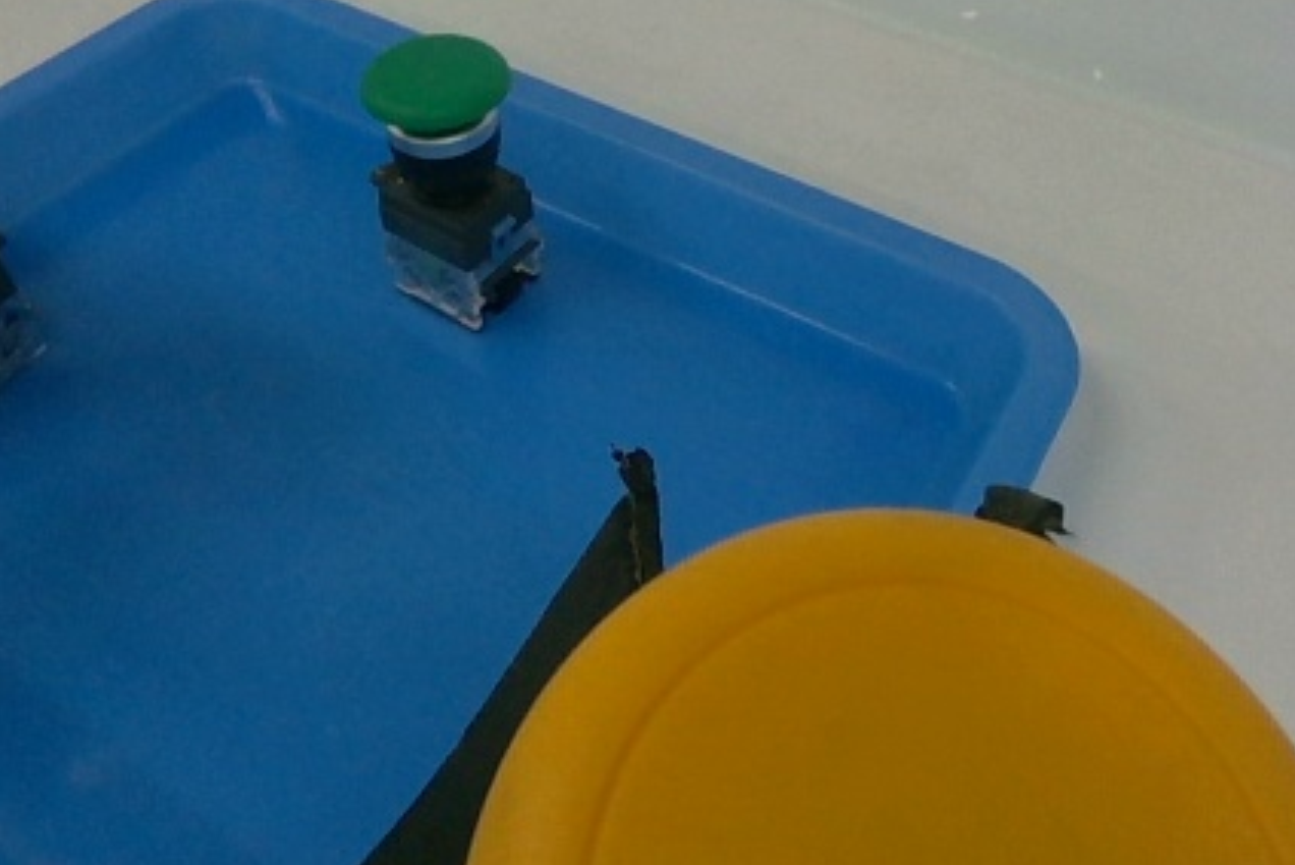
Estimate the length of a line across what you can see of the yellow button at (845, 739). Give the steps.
Real size ≈ 4.4 cm
Opposite edges: (514, 739), (1287, 739)
Apparent size = 1287 − 514 = 773 px
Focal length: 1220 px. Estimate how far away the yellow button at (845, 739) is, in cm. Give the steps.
Depth = focal length × real size ÷ apparent size = 1220 × 4.4 ÷ 773 = 6.9 cm
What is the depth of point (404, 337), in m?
0.346
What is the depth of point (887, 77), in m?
0.455
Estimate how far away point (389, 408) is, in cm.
32.8
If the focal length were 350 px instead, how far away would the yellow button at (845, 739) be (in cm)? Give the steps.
Depth = focal length × real size ÷ apparent size = 350 × 4.4 ÷ 773 = 2.0 cm
